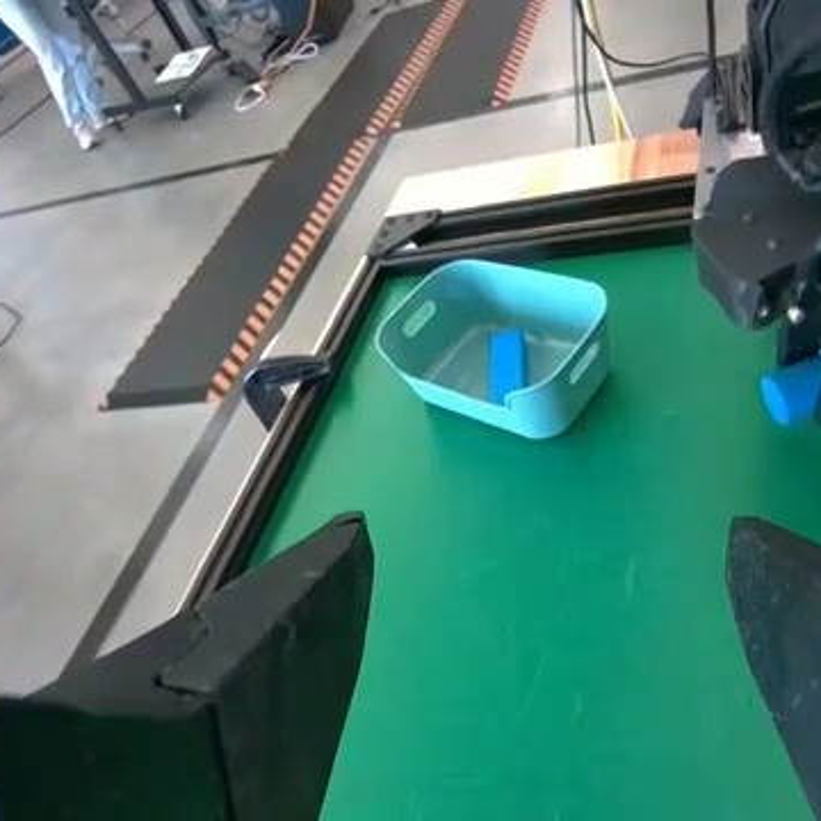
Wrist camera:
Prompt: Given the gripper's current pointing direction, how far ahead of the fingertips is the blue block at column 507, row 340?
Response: 42.9 centimetres

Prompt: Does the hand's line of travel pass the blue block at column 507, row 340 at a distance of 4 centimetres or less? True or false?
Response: false

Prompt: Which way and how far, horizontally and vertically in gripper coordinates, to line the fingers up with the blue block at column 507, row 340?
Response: right 0.4 centimetres, down 7.7 centimetres

